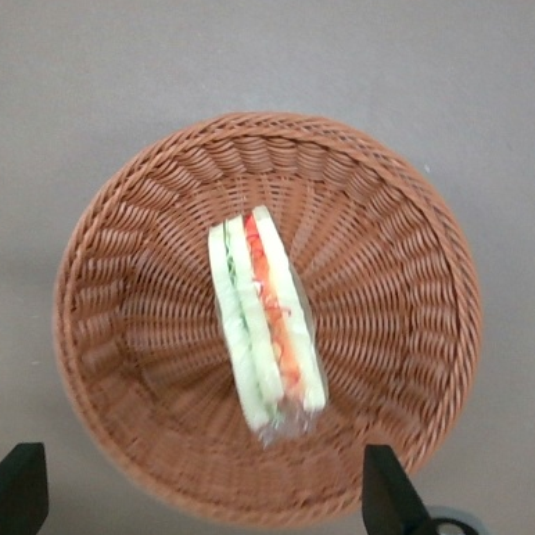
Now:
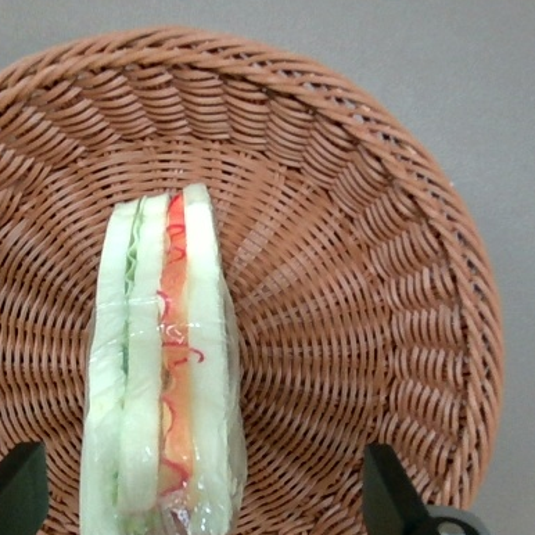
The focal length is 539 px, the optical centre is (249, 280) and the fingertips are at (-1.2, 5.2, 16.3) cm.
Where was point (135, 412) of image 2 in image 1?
[260, 348]
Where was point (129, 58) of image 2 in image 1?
[207, 139]
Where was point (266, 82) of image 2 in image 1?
[294, 137]
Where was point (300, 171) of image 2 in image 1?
[323, 182]
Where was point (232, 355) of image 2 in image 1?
[306, 310]
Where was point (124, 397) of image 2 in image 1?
[251, 342]
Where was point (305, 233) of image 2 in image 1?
[334, 222]
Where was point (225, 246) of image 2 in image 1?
[283, 241]
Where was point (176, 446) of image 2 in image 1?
[288, 363]
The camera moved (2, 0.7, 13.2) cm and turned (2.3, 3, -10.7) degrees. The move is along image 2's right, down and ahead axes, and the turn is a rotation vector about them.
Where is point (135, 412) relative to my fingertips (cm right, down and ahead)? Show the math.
Same point in image 1: (260, 348)
Lens distortion: small
Corrected for the turn = (260, 348) rotated by (-2.3, -3, 10.7) degrees = (217, 368)
Shift in x = 217 - 135 = 82 px
Pixels from centre = 217 - 249 = -32 px
Depth = (focal length × move right - pixels from centre × move ahead) / shift = (539 × 2 - (-32) × 13.2) / 82 = (1078 - (-422.4)) / 82 = 1500.4 / 82 = 18.3 cm
Right of the camera = (x - centre x) × depth / focal length = (135 - 249) × 18.3 / 539 = -3.9 cm
Down from the camera = (y - centre y) × depth / focal length = (412 - 280) × 18.3 / 539 = 4.5 cm
Offset = (right, down, depth) - fingertips = (-3.9, 4.5, 18.3) - (-1.2, 5.2, 16.3) = (-2.7, -0.7, 2.0) cm
Would closing now pinch that exact spot? no
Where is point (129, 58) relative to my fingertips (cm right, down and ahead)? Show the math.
Same point in image 1: (207, 139)
Lens distortion: small
Corrected for the turn = (207, 139) rotated by (-2.3, -3, 10.7) degrees = (204, 153)
Shift in y = 153 - 58 = 95 px
Pixels from centre = 153 - 280 = -127 px
Depth = (focal length × move down - pixels from centre × move ahead) / shift = (539 × 0.7 - (-127) × 13.2) / 95 = (377.3 - (-1676.4)) / 95 = 2053.7 / 95 = 21.6 cm
Right of the camera = (x - centre x) × depth / focal length = (129 - 249) × 21.6 / 539 = -4.8 cm
Down from the camera = (y - centre y) × depth / focal length = (58 - 280) × 21.6 / 539 = -8.9 cm
Offset = (right, down, depth) - fingertips = (-4.8, -8.9, 21.6) - (-1.2, 5.2, 16.3) = (-3.6, -14.1, 5.3) cm
Would closing now pinch that exact spot? no
